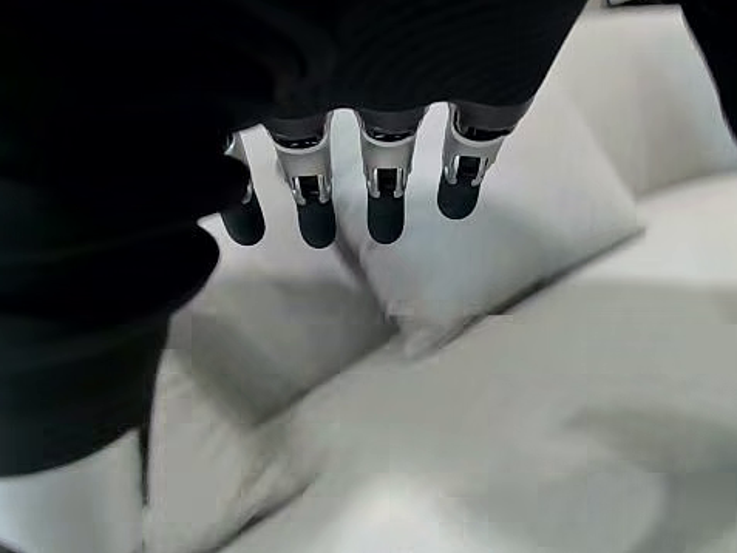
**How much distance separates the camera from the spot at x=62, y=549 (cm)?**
11.4

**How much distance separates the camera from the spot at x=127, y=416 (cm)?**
10.3

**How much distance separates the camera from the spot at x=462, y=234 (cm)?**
53.5

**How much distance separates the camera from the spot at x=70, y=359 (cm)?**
6.2

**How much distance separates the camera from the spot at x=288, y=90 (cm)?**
7.1

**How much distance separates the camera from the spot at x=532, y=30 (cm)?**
7.5

